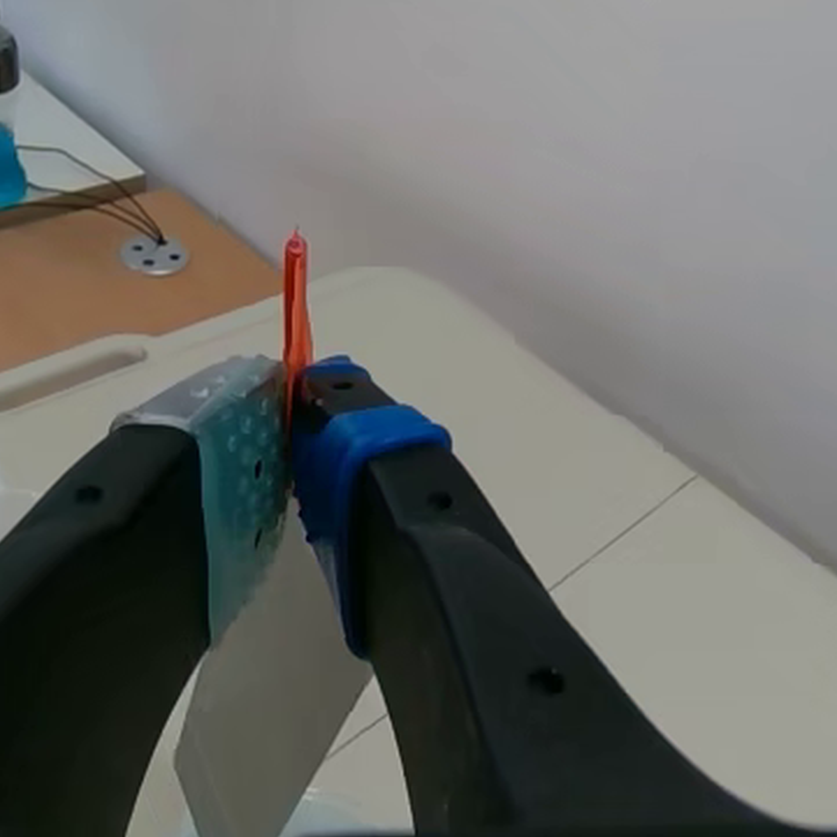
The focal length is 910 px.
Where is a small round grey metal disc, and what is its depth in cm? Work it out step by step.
Pixel: (147, 256)
Edges: (121, 256), (188, 256)
Size in the image = 188 − 121 = 67 px
True size ≈ 7.3 cm
Depth = focal length × true size / size in the image = 910 × 7.3 / 67 = 99.1 cm
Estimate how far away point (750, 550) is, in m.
0.519
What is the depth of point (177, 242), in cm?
104.3
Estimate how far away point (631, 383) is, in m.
0.746
